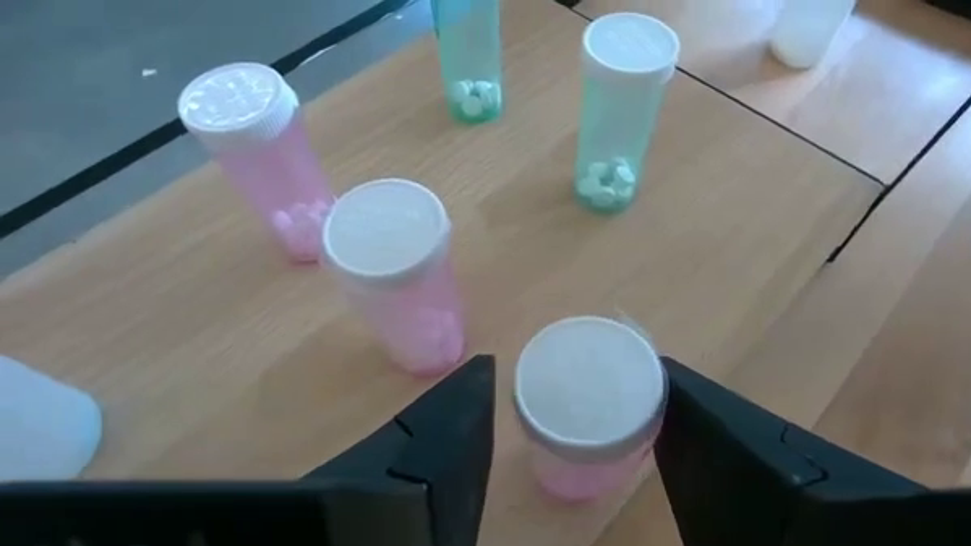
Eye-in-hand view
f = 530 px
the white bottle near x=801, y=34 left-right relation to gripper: right
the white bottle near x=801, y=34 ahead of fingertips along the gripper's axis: 22.4 centimeters
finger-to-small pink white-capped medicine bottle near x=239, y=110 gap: 10.7 centimeters
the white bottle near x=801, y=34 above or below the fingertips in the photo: above
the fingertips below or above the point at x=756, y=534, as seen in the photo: above
